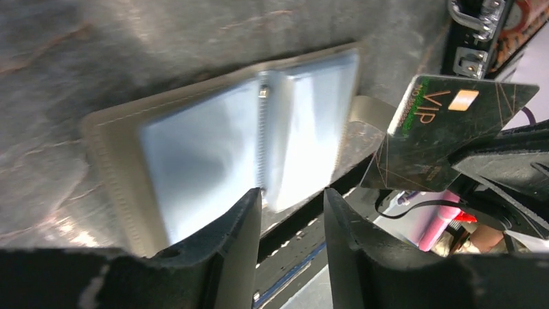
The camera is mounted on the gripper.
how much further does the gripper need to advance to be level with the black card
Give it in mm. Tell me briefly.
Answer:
Roughly 18 mm ahead of the tips.
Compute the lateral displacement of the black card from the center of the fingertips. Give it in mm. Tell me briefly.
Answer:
73 mm to the right, roughly.
